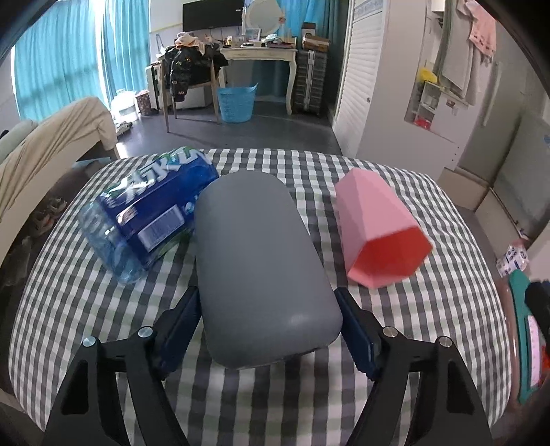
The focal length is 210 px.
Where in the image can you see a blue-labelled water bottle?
[147, 219]

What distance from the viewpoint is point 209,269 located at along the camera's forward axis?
0.10 metres

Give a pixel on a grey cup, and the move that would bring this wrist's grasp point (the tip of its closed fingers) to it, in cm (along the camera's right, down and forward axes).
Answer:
(261, 260), offset (-0.2, -2.4, -4.1)

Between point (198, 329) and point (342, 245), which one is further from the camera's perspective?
point (342, 245)

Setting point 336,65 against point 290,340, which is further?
point 336,65

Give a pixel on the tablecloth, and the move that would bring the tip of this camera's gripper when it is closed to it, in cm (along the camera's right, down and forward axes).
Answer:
(103,326), offset (-12.6, 3.7, -1.5)

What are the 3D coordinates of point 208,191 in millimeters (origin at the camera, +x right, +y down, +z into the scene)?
(-34, -25, 118)

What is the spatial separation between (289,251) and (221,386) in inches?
3.71

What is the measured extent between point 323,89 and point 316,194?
6.769 feet

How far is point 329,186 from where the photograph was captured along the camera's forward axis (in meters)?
0.23

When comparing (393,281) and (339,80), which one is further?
(339,80)

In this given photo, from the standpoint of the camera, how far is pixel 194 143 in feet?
4.54

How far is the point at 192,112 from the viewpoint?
1.87m

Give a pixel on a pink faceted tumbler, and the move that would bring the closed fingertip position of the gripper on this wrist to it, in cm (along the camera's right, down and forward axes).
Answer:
[378, 232], offset (6.8, -3.6, -1.5)

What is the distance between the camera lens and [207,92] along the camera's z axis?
1.85m

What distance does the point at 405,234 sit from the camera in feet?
0.36

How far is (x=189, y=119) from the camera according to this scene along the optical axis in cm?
173.5

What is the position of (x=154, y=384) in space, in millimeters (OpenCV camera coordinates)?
(-34, 46, 46)

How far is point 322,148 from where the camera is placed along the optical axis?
1.42m

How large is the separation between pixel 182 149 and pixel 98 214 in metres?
0.08

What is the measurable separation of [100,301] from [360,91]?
136.3 cm
